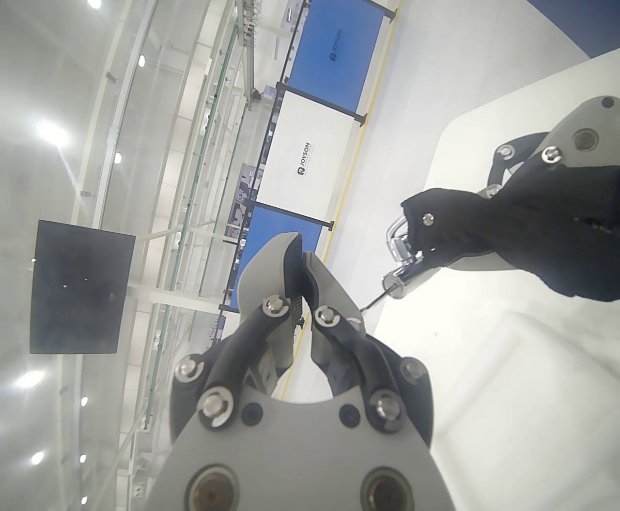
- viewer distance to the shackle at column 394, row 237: 7 inches
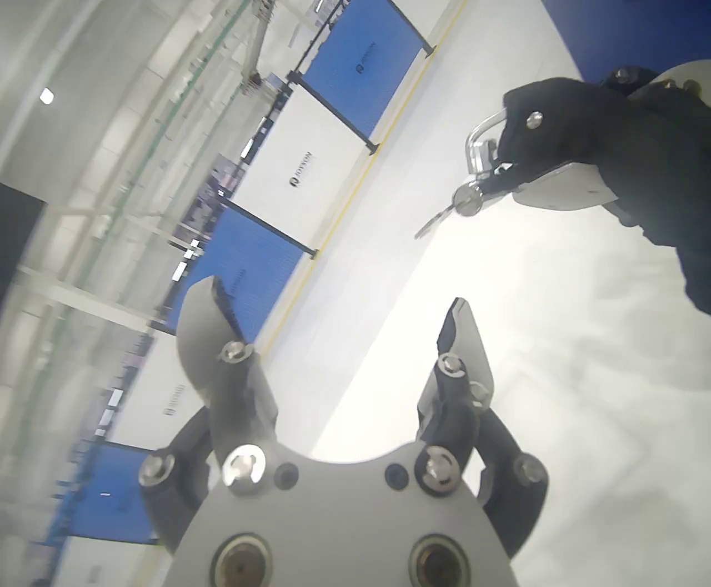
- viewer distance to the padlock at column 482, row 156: 5 inches
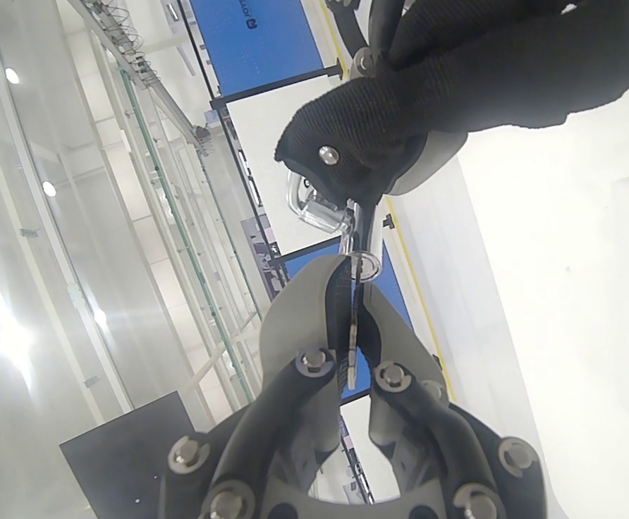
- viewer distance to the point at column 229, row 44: 122 inches
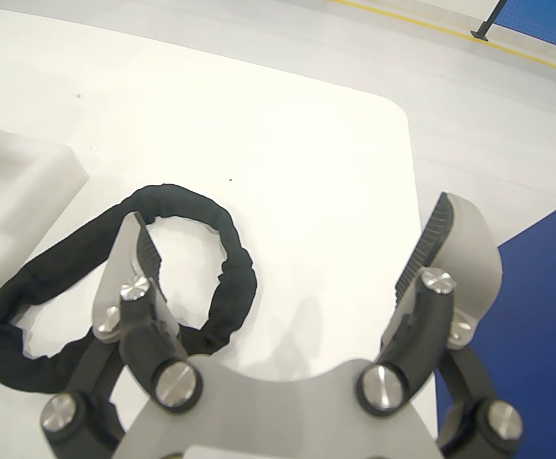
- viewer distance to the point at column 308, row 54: 67 inches
